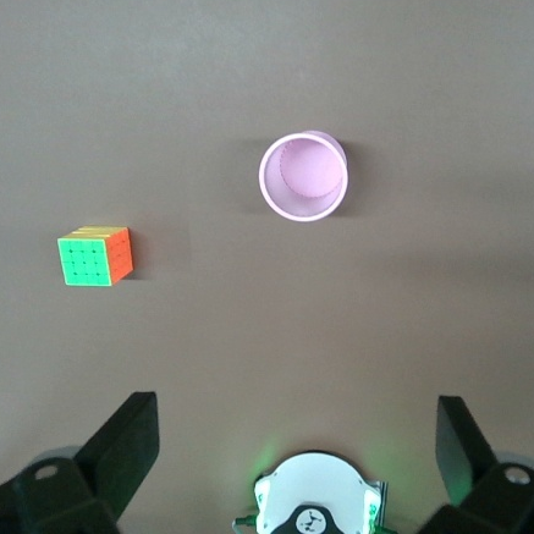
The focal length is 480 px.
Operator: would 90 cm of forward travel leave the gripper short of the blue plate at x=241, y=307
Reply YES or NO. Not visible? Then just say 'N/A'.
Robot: N/A
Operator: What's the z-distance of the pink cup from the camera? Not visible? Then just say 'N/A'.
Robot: 56.7 cm
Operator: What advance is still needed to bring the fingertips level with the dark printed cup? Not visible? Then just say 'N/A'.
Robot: N/A
